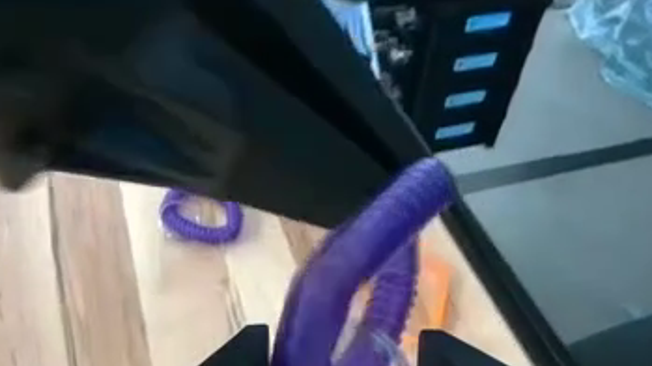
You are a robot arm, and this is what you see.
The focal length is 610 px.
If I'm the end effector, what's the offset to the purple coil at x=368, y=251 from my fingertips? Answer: Right: 0.2cm; up: 2.5cm; back: 0.9cm.
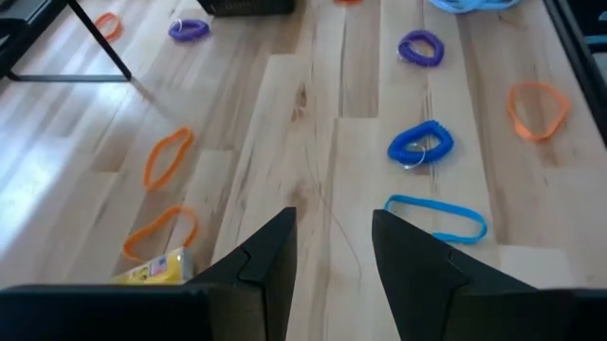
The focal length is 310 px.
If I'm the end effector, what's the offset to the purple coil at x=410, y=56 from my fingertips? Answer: Right: 10.3cm; up: 6.1cm; forward: 26.1cm.
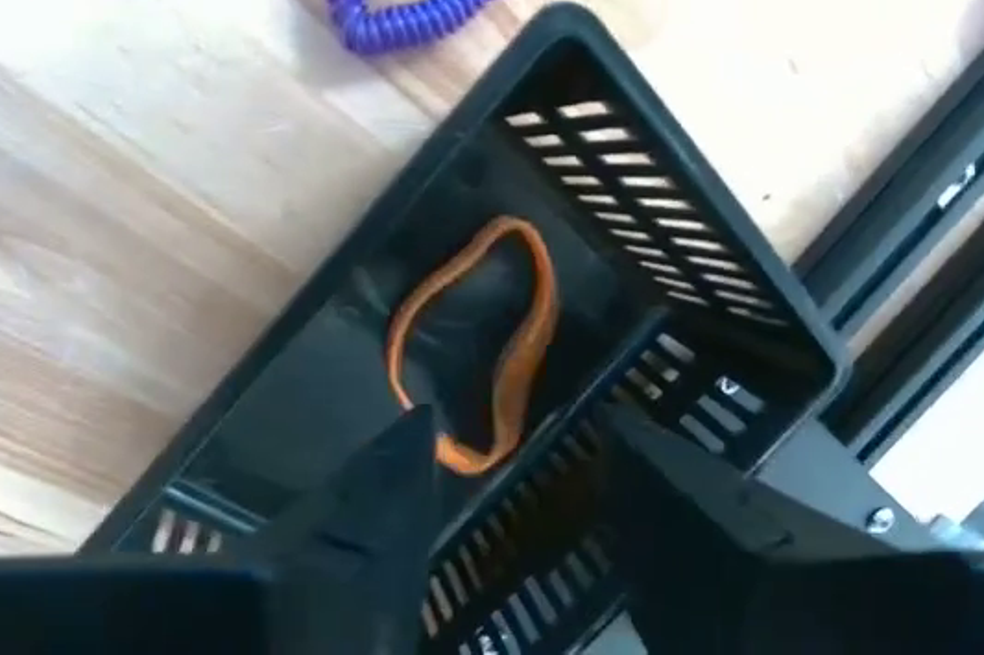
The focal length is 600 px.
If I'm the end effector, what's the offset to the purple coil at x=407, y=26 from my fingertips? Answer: Left: 2.5cm; up: 7.1cm; forward: 5.6cm.
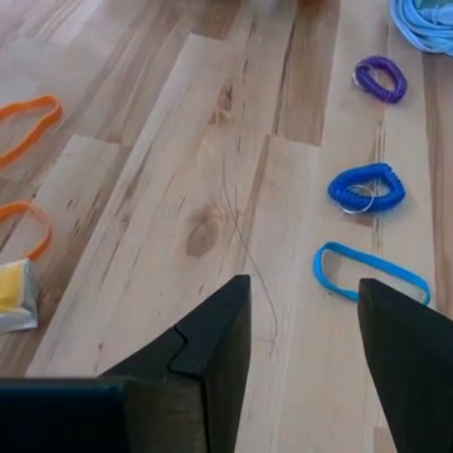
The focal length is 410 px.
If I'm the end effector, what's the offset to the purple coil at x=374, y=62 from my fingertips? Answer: Right: 8.9cm; up: 7.3cm; forward: 31.2cm.
